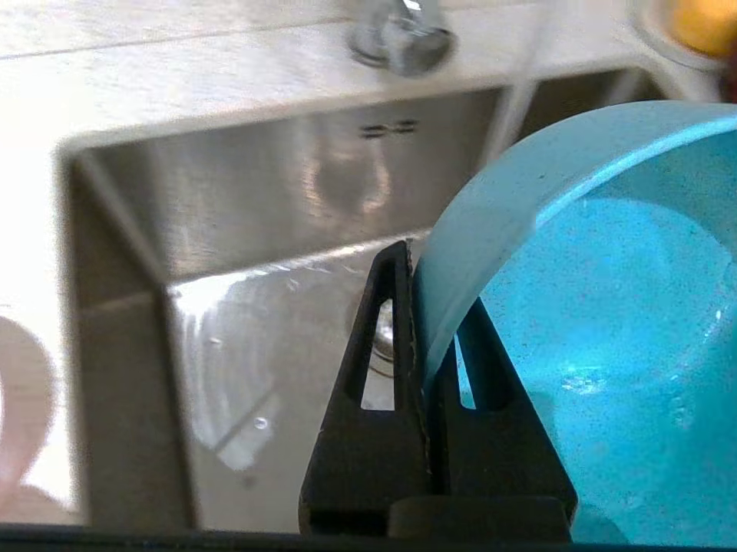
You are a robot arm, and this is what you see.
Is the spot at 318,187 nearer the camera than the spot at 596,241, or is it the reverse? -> the spot at 596,241
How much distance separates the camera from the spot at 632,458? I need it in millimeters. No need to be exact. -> 158 millimetres
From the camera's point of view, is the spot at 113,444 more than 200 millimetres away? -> yes
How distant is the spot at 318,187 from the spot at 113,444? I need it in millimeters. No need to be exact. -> 270 millimetres
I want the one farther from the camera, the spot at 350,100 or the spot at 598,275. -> the spot at 350,100
